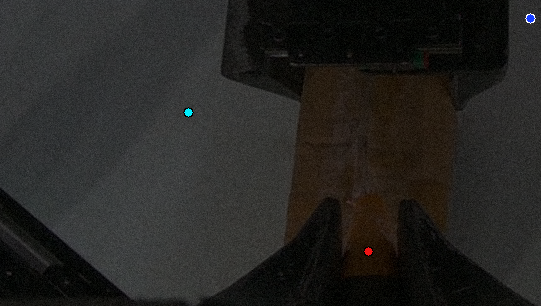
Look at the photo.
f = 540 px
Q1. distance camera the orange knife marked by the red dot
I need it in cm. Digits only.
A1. 11.7

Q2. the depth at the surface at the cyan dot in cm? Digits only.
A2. 47.4

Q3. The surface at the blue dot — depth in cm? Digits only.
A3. 42.4

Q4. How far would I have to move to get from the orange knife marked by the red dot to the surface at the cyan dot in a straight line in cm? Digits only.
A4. 37.1

